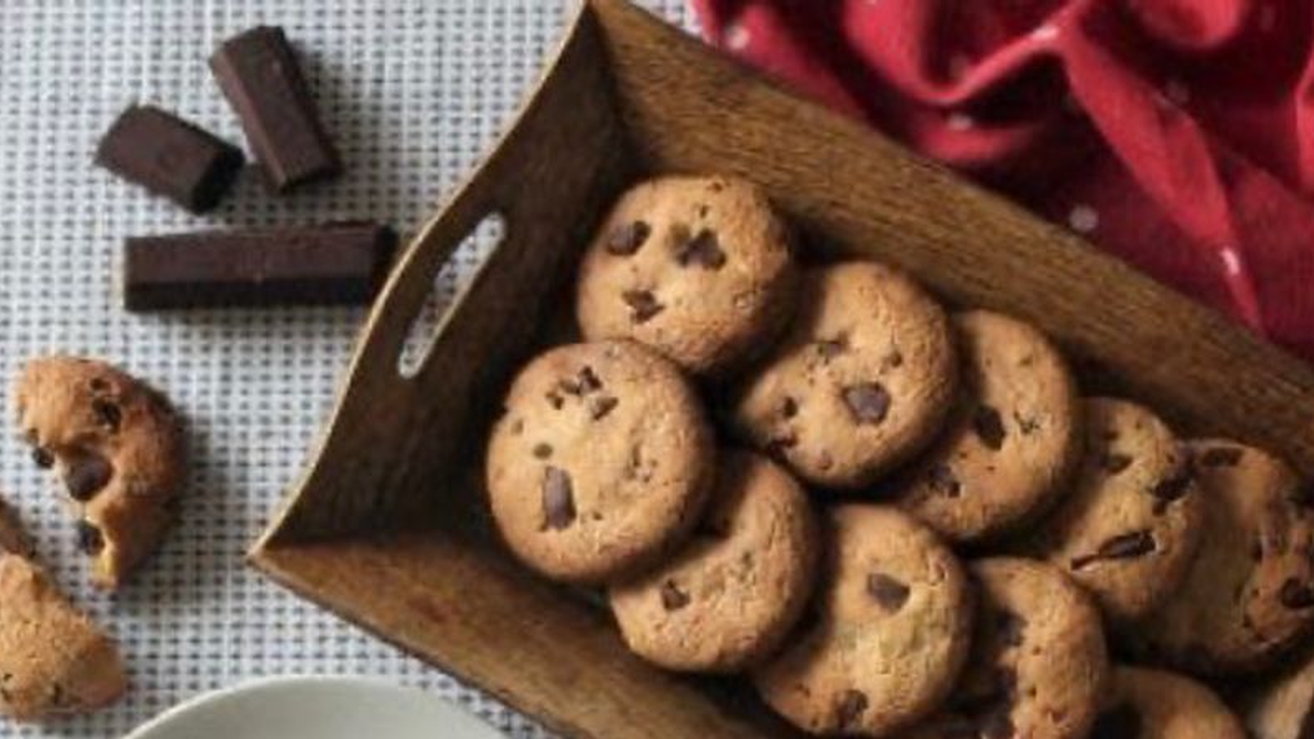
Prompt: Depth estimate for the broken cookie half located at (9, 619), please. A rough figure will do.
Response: 95 cm

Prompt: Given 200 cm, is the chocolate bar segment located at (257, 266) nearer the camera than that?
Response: yes

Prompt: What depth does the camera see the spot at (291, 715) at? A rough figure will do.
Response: 95 cm

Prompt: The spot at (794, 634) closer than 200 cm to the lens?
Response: yes

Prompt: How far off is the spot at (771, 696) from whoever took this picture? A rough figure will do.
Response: 92 cm

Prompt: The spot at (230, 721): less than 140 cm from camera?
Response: yes

